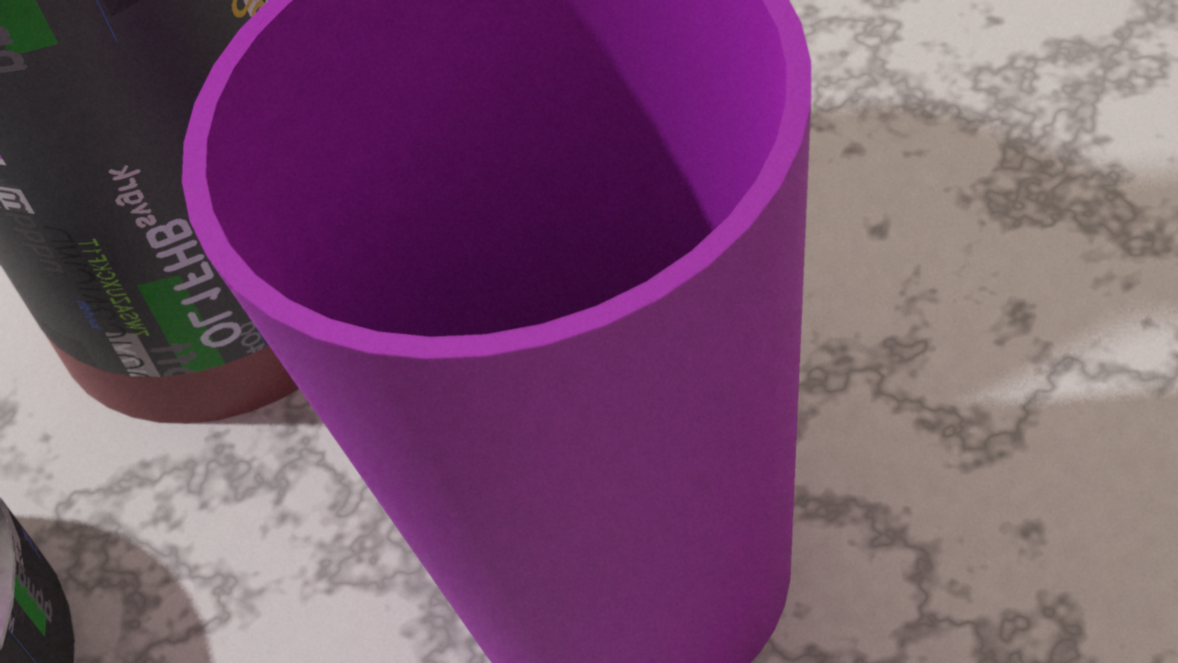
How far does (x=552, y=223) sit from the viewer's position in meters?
0.297

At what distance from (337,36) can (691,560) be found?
0.087 metres

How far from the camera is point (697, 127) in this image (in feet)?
0.891

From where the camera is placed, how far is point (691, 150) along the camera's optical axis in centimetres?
27.6

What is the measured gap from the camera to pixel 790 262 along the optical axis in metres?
0.236

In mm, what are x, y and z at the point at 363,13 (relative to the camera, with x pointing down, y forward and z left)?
(-43, 261, 31)

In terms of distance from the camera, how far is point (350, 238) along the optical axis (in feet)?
0.904

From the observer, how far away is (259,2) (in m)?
0.307

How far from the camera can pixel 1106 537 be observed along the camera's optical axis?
1.018ft

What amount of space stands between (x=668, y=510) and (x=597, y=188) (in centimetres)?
6.2

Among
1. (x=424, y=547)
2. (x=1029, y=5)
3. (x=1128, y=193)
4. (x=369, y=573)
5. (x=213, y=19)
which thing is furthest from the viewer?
(x=1029, y=5)

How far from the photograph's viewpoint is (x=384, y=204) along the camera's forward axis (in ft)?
0.917

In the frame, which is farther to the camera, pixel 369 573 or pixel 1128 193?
pixel 1128 193

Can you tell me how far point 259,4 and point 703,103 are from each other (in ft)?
0.270

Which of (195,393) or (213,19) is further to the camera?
(195,393)

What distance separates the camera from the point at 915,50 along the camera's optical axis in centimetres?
38.5

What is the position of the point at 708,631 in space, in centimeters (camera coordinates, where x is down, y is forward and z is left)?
(4.5, 28.6, -1.8)

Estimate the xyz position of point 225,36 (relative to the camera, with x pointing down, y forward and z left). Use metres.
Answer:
(-0.046, 0.301, 0.057)

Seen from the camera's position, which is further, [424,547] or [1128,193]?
[1128,193]

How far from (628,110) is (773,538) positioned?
0.067 meters

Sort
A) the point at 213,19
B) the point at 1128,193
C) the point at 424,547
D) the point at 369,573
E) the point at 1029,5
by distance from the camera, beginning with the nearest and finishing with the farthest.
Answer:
the point at 424,547 → the point at 213,19 → the point at 369,573 → the point at 1128,193 → the point at 1029,5

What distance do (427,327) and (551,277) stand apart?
0.073 feet
